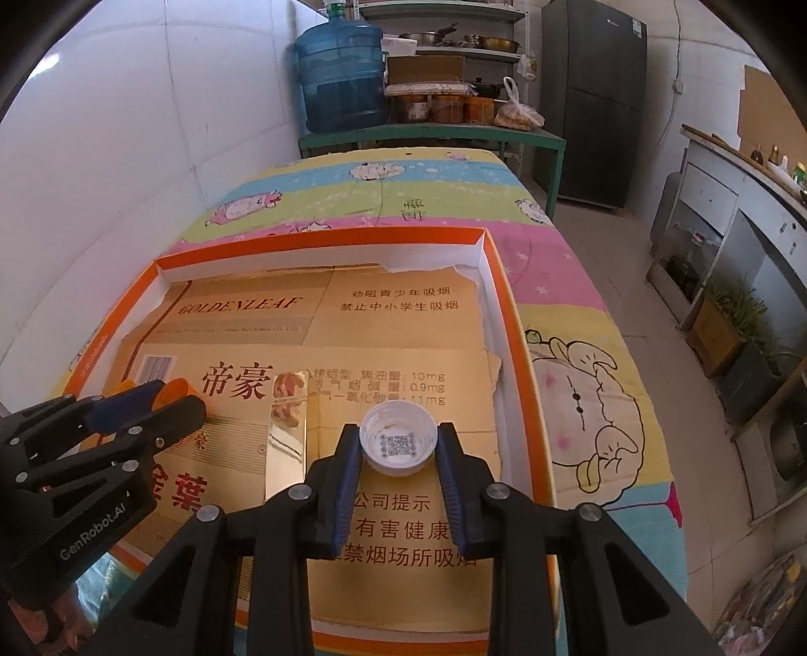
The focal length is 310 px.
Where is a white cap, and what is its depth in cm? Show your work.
Position in the image: (399, 431)
Edges: (398, 400), (398, 476)
Span in the image = 476 − 400 = 76 px
True span ≈ 3.1 cm
Distance = focal length × true span / span in the image = 310 × 3.1 / 76 = 12.6 cm
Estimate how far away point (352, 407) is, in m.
0.14
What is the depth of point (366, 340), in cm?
17.2
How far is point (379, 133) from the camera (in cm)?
72.9
